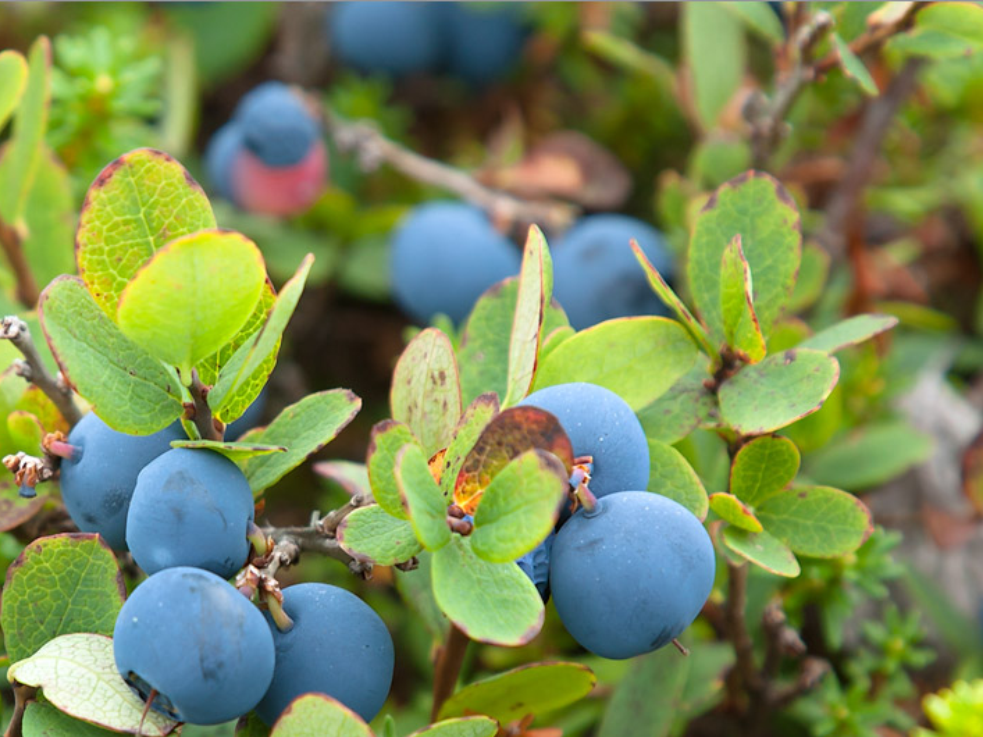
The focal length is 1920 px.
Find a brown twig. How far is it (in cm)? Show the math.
Position in the image: (441, 174)
Edges: (324, 124), (570, 224)
Apparent size = √((570 − 324)² + (224 − 124)²) = 266 px
Actual size ≈ 2.3 cm
Depth = focal length × actual size / apparent size = 1920 × 2.3 / 266 = 16.6 cm
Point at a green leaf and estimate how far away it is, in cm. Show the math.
Position in the image: (527, 316)
Edges: (510, 405), (537, 225)
Apparent size = √((537 − 510)² + (405 − 225)²) = 182 px
Actual size ≈ 1.0 cm
Depth = focal length × actual size / apparent size = 1920 × 1.0 / 182 = 10.5 cm
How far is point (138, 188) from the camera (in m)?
0.105
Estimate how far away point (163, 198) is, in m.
0.106
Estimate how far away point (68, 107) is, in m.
0.163
